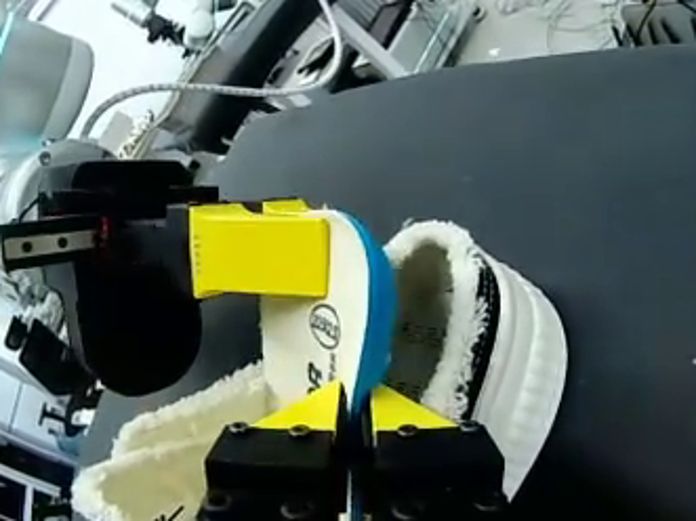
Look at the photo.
nearer the camera, the thin blue-edged insole at pixel (322, 322) or pixel (19, 320) = the thin blue-edged insole at pixel (322, 322)
nearer the camera, pixel (234, 442) or pixel (432, 135) = pixel (234, 442)
nearer the camera, pixel (408, 219) or pixel (118, 265) = pixel (118, 265)
nearer the camera, pixel (465, 22) or pixel (19, 488) = pixel (465, 22)
